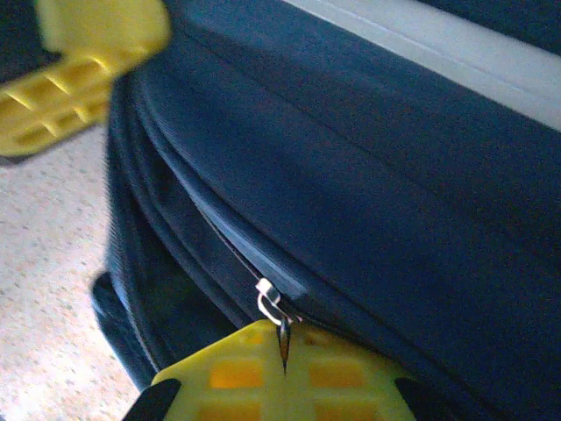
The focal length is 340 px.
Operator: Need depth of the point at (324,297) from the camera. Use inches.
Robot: 3.1 inches.
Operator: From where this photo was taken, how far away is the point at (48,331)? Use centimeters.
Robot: 24.2 centimeters.
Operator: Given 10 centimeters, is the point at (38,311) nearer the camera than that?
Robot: Nope.
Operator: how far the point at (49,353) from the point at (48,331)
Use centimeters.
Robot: 1.5 centimeters.
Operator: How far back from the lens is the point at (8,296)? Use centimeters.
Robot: 25.4 centimeters.
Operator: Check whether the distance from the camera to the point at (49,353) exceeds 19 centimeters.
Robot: Yep.
